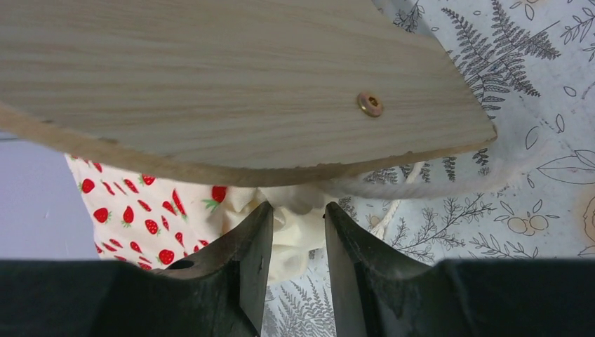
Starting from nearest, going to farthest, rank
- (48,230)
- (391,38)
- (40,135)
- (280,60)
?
1. (40,135)
2. (280,60)
3. (391,38)
4. (48,230)

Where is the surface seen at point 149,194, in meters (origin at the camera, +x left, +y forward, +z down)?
(0.131, 0.263, 0.019)

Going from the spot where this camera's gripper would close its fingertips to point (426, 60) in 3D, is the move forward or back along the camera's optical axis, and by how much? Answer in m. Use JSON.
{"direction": "forward", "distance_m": 0.020}

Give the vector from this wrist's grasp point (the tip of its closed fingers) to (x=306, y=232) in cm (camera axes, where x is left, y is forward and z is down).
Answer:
(-0.4, 3.7, 1.9)

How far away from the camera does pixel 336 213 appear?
0.123 metres

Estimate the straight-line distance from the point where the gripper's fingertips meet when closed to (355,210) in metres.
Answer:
0.135

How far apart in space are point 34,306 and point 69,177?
0.816 m

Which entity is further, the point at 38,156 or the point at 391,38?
the point at 38,156

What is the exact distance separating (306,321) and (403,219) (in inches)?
8.20

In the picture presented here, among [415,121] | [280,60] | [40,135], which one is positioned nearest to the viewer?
[40,135]

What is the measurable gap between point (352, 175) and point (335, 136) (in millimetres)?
16

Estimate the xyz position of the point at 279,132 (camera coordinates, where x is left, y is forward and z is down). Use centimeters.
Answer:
(0.6, 9.2, -1.2)

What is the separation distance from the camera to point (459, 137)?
0.483 feet

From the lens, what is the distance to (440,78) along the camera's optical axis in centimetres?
16.7

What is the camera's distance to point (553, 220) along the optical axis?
0.156 m

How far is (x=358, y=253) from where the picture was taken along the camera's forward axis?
0.272 feet

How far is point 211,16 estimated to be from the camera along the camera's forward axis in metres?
0.101

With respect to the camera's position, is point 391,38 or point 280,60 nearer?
point 280,60

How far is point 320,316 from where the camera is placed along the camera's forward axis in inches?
13.38

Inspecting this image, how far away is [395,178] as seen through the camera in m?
0.234

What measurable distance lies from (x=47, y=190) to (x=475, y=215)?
0.803 meters

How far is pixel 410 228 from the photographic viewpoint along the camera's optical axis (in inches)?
9.01

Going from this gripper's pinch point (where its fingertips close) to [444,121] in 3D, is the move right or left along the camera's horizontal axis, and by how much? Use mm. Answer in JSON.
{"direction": "right", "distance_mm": 71}

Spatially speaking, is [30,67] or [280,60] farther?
[280,60]

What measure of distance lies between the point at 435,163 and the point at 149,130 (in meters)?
0.184

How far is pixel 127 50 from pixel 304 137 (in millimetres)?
54

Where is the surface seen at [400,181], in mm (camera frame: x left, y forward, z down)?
(-76, 231, 7)
